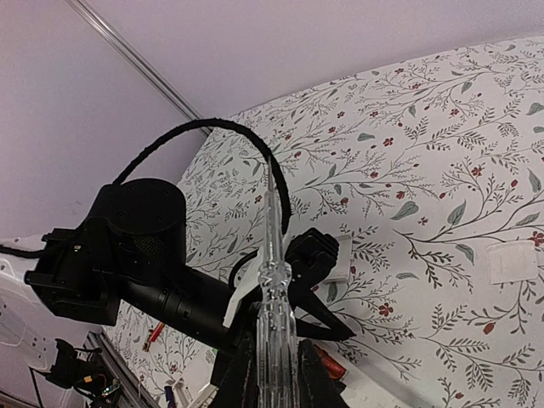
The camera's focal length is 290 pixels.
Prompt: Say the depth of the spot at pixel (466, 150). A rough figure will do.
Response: Maybe 29 centimetres.

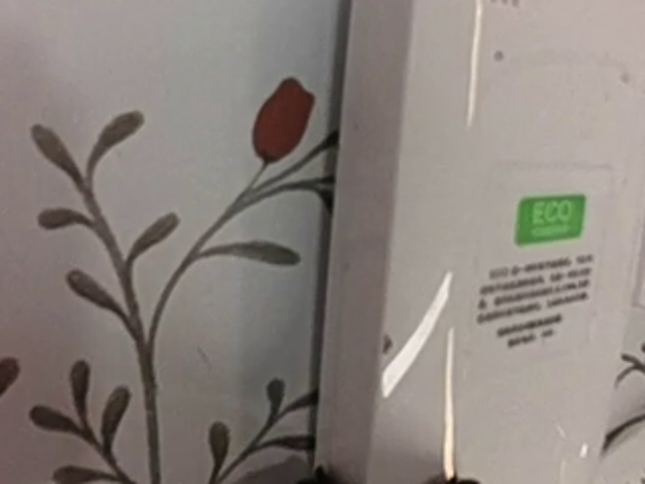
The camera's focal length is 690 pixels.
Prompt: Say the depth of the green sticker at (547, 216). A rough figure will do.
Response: Maybe 9 centimetres.

